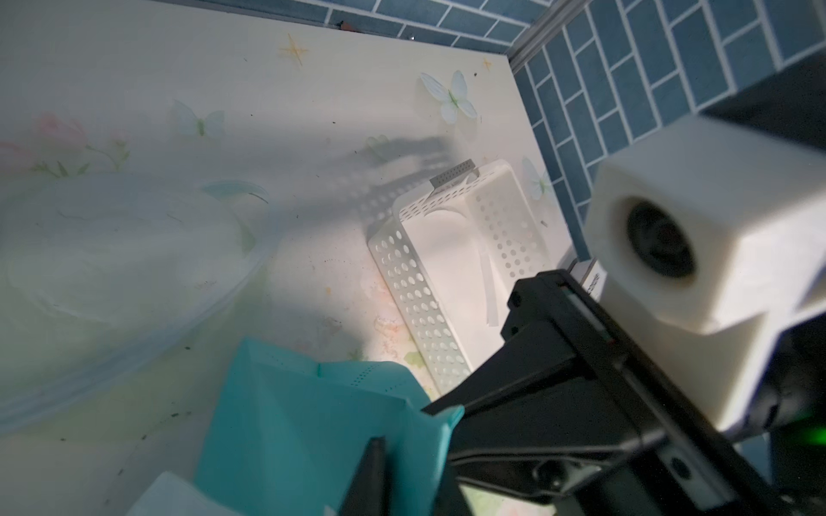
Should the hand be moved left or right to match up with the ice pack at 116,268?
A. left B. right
A.
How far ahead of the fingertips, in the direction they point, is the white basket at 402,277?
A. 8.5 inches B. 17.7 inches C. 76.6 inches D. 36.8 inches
A.
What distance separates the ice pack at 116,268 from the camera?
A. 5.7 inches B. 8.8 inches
B.
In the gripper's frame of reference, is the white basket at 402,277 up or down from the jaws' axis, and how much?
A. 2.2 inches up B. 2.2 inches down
B.
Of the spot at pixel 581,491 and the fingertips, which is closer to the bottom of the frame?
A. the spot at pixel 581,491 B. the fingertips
A.
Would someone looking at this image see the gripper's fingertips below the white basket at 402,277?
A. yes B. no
A.
